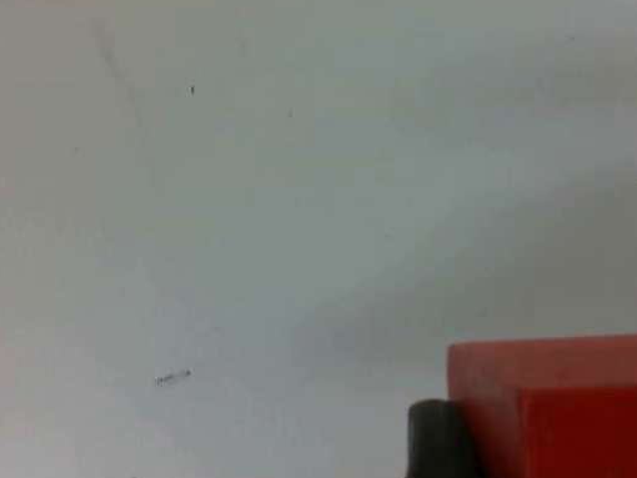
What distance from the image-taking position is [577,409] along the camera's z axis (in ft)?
0.27

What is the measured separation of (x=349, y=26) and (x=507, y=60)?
0.06m

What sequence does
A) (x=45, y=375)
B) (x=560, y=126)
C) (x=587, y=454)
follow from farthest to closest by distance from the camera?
(x=560, y=126) → (x=45, y=375) → (x=587, y=454)

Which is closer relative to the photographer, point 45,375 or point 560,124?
point 45,375

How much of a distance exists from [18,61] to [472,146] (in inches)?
6.16

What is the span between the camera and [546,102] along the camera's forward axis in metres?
0.27

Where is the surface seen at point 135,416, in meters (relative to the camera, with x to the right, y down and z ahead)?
(-0.060, 0.059, 0.254)

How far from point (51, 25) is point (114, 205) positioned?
6.3 centimetres

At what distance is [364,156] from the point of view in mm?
266

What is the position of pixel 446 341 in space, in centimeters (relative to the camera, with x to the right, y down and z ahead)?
(4.5, 3.6, 26.5)

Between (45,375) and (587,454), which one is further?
(45,375)

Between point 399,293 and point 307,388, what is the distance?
1.79 inches

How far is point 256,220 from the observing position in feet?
0.86

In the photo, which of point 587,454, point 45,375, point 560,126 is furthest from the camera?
point 560,126

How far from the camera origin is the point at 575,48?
0.903ft

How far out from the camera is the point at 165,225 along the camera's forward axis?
25.8 cm

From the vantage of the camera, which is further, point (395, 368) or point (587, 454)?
point (395, 368)

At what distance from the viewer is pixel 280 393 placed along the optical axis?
0.848 feet

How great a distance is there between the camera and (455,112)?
0.27 m

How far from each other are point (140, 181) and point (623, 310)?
0.576ft

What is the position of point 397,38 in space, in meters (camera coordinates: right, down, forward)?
(0.028, -0.071, 0.269)

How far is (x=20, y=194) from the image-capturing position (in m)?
0.25

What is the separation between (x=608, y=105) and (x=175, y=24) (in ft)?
0.51
